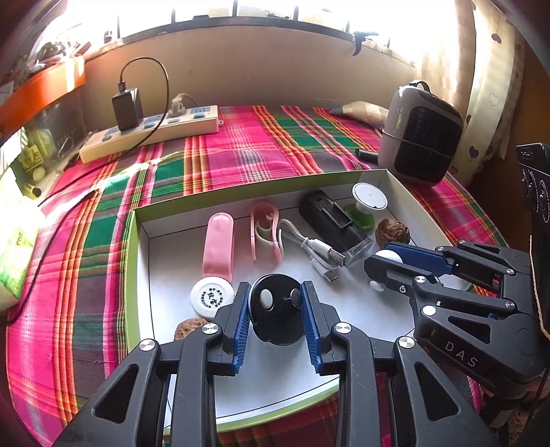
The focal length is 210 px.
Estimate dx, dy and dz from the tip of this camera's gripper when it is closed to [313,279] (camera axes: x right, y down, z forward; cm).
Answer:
(2.8, -0.2, 1.8)

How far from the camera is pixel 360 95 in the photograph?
462 mm

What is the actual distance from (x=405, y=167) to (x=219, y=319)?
0.269m

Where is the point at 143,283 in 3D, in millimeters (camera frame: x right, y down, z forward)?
(-89, 33, 121)

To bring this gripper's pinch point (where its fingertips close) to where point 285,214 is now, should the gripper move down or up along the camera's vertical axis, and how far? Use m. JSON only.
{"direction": "up", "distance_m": 0.052}

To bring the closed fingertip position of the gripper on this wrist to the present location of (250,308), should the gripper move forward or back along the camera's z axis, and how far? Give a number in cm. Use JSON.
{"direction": "back", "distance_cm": 3.0}

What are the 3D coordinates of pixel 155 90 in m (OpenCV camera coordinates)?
(-0.271, -0.325, 0.342)

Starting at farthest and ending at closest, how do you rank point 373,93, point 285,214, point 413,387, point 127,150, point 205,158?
point 373,93
point 127,150
point 205,158
point 285,214
point 413,387

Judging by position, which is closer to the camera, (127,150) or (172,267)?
(172,267)

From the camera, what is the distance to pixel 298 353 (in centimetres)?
11.5

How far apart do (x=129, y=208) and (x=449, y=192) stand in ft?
1.507

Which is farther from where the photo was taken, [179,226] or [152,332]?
[179,226]

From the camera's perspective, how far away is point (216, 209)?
160 mm

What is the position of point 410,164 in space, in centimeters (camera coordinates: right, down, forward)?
(17.5, -8.9, 22.3)

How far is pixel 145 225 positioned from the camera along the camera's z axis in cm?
14.4

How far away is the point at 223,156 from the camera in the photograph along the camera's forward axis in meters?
0.238

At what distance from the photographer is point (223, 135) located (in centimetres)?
28.5

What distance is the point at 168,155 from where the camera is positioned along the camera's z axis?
0.796ft

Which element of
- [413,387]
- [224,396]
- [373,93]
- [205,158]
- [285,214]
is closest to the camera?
[413,387]

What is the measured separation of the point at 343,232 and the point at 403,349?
104 millimetres

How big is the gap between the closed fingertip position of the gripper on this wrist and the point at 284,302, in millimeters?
25

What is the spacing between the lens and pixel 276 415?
65 mm

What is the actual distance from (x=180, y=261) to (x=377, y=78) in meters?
0.635

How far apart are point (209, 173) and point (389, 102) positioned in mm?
596

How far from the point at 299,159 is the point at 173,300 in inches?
8.35

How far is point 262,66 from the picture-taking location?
1.225 feet

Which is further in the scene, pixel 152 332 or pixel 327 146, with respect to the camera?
pixel 327 146
